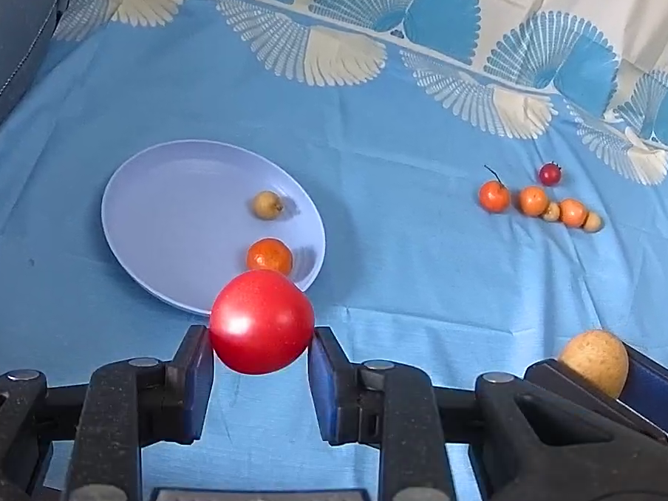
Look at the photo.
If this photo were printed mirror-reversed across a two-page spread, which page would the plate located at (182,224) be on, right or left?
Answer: right
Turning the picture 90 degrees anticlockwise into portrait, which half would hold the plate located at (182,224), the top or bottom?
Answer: bottom
